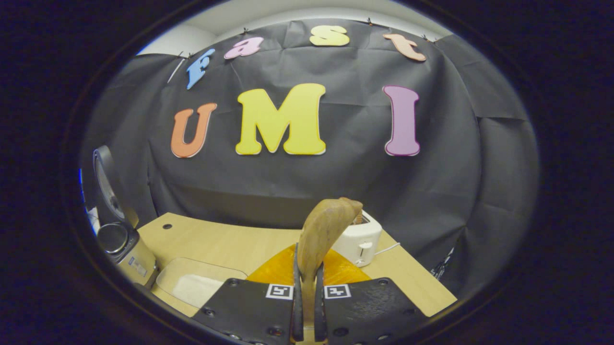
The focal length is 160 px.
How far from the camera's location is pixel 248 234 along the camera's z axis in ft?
1.960

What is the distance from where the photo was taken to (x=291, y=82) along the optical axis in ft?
1.660

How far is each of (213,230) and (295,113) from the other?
2.124ft

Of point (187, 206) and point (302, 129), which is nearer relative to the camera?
point (302, 129)

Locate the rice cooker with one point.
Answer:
(122, 249)

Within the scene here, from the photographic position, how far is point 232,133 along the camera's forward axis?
0.584 meters

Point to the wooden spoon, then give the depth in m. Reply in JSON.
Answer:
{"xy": [321, 230], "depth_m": 0.092}

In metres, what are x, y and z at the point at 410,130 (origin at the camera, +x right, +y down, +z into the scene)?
(0.394, -0.238, 0.457)

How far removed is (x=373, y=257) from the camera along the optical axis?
44.4 centimetres

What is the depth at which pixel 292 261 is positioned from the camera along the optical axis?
103 millimetres

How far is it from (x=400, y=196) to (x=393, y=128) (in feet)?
1.006

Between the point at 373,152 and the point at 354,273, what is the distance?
1.695 ft

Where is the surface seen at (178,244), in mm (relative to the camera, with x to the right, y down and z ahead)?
(-493, 254, 426)

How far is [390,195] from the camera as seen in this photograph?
0.565 metres

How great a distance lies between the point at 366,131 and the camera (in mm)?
492

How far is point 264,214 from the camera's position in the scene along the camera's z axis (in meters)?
0.636

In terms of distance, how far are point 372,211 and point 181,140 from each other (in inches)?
39.77

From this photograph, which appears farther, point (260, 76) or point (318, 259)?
point (260, 76)

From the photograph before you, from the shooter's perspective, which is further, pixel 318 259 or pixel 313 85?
pixel 313 85
